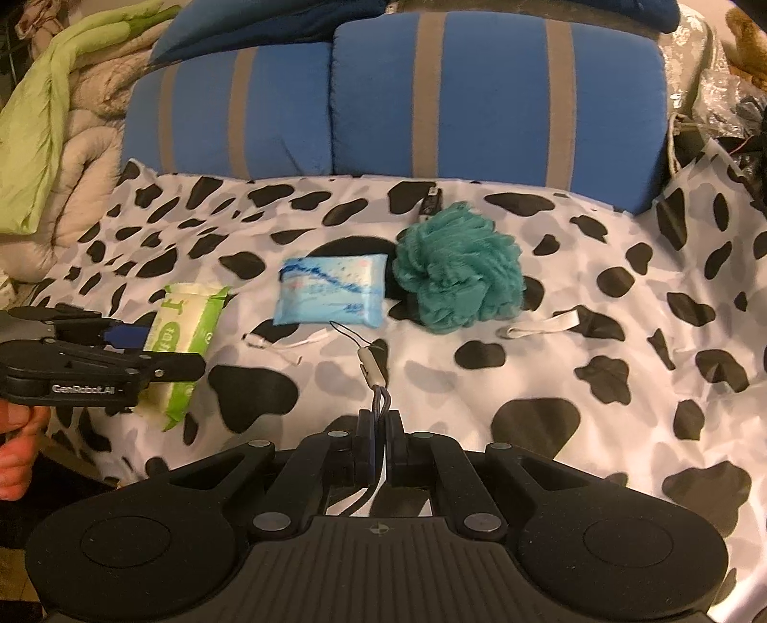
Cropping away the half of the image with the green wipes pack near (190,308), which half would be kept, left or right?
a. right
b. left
a

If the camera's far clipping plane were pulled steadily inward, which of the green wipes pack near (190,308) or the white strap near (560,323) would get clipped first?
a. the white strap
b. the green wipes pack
a

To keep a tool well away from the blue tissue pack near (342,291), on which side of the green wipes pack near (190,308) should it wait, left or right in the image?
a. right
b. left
b

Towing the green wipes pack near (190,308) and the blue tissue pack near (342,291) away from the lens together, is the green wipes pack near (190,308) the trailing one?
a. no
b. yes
b

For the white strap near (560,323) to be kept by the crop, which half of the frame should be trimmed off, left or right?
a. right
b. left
b

